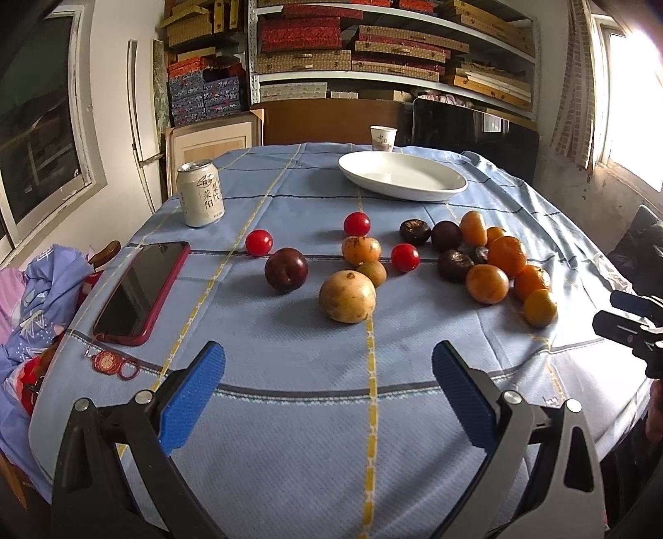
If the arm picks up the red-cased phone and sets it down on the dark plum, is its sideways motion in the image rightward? Yes
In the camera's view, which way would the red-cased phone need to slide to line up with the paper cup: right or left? Right
